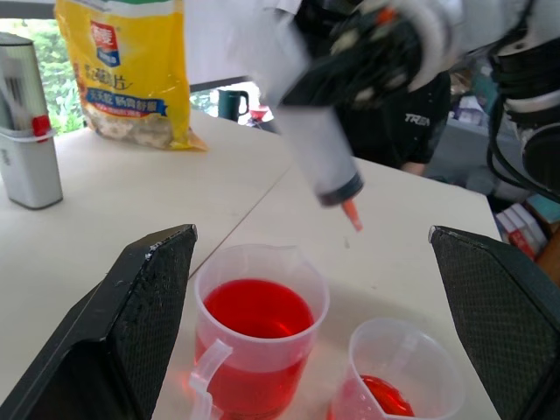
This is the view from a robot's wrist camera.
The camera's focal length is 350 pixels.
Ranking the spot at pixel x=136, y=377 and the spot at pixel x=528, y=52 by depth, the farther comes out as the spot at pixel x=528, y=52.
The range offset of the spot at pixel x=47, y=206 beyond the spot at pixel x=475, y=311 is 34.1 cm.
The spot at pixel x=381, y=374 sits 27.4 cm from the camera.
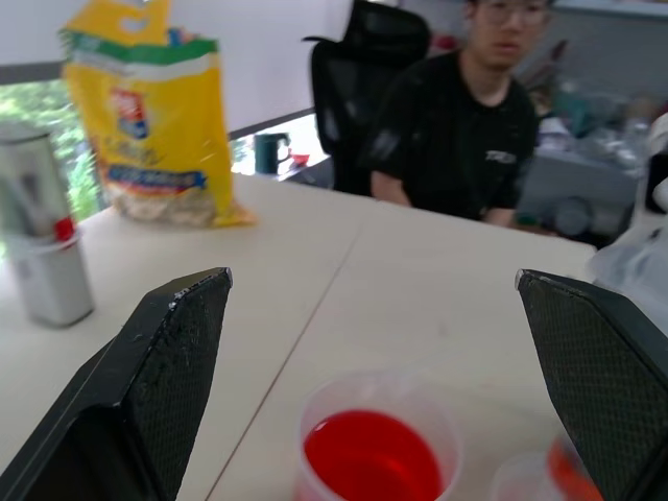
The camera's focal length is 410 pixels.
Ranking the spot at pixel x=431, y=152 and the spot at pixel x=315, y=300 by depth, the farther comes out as the spot at pixel x=431, y=152.
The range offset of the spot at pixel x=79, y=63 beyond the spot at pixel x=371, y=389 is 22.9 cm.
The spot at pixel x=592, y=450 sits 7.2 cm from the camera.
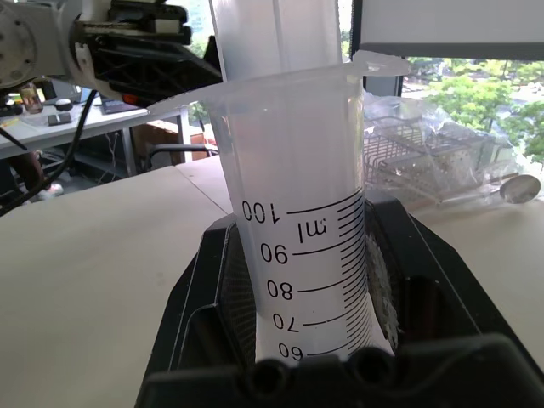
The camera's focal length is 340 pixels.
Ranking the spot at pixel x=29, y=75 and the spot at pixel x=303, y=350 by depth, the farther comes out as the spot at pixel x=29, y=75.
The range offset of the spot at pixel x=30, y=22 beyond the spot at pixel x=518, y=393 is 15.8 cm.
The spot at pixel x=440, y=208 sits 42.7 cm from the camera.
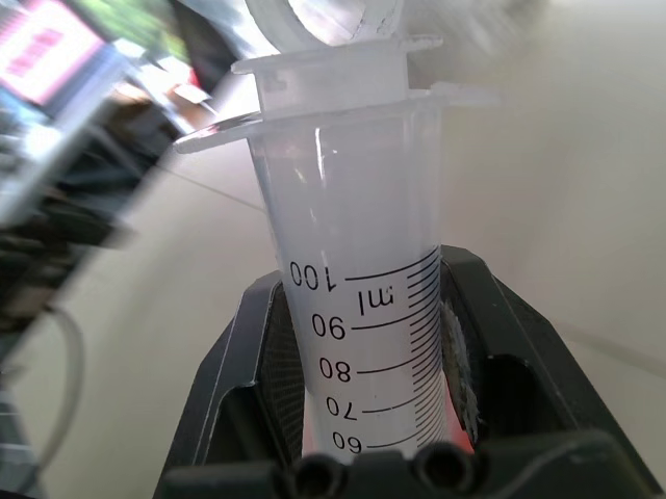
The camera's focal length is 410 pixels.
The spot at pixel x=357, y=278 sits 7.2 cm from the camera.
